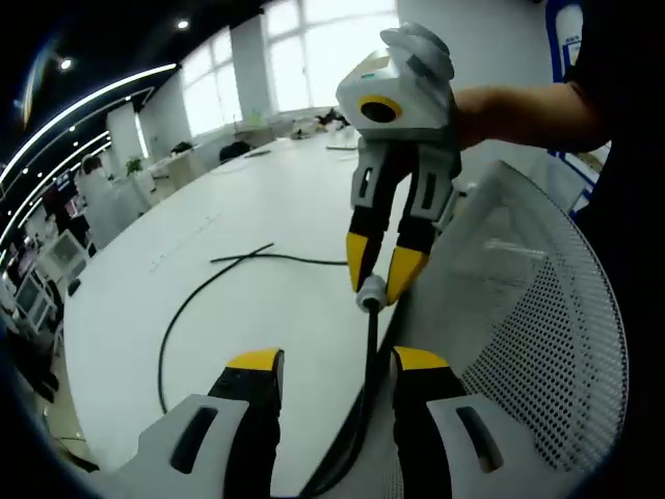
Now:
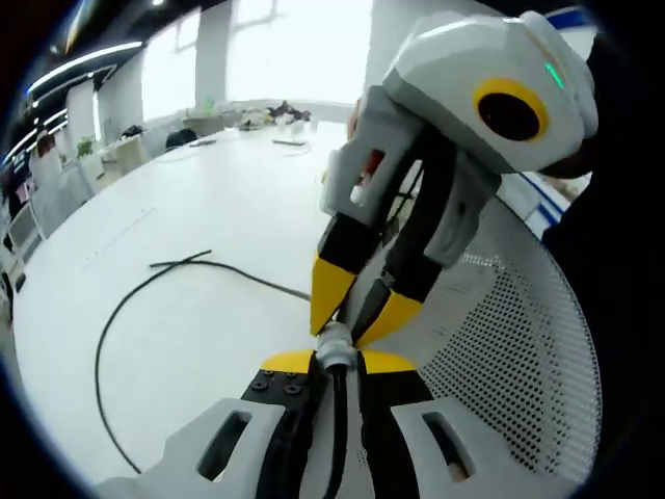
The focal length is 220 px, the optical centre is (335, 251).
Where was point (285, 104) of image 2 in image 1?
[332, 111]
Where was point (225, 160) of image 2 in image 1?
[282, 167]
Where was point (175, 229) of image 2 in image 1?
[239, 229]
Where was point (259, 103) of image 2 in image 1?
[307, 112]
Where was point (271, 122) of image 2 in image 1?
[322, 129]
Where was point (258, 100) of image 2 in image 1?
[305, 109]
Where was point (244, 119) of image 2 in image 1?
[295, 128]
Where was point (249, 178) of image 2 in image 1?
[307, 182]
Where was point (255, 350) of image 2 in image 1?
[317, 329]
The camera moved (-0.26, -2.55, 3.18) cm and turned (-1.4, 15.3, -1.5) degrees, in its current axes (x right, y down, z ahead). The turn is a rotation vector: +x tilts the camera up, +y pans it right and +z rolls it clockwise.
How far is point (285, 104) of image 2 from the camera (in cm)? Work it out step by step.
In image 1: (332, 111)
Lens distortion: too large to triangulate
Depth by eye ≈ 149.8 cm
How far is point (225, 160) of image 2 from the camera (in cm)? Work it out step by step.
In image 1: (282, 167)
Lens distortion: too large to triangulate
Depth by eye ≈ 74.9 cm
